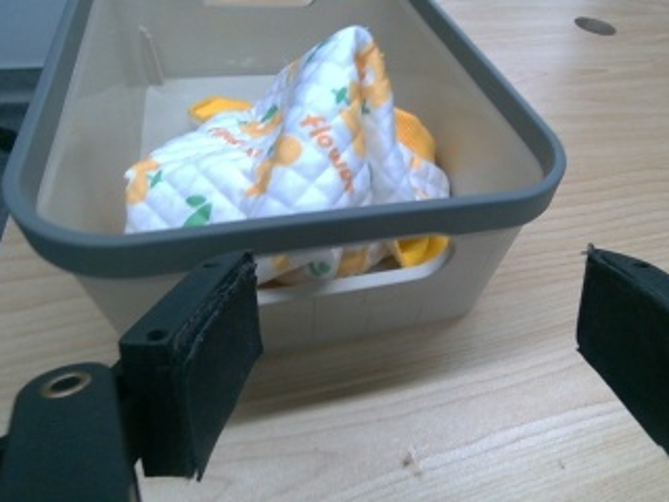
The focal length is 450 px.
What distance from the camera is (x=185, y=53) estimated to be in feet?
1.115

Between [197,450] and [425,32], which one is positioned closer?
[197,450]

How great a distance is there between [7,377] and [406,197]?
0.181 metres

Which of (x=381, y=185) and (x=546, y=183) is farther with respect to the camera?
(x=381, y=185)

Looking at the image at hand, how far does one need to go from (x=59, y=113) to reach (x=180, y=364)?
160mm

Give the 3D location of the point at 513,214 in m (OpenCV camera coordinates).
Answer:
(0.063, -0.013, 0.155)

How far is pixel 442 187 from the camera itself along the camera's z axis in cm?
24.7

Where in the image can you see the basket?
[295, 239]

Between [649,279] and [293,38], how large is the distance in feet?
1.087

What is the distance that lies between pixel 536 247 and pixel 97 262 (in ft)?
0.737

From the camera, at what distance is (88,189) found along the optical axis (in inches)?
7.73

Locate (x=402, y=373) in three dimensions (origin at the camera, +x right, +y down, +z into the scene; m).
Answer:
(0.031, 0.055, 0.202)

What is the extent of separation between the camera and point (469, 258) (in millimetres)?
173

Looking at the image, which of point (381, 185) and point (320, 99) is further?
point (381, 185)

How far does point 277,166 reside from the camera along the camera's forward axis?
15.9 centimetres

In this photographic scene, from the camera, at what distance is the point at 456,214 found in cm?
14.8

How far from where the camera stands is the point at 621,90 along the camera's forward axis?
1.312 feet

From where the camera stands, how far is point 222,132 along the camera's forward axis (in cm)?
20.8

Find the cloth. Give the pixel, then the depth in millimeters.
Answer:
(314, 147), 159 millimeters
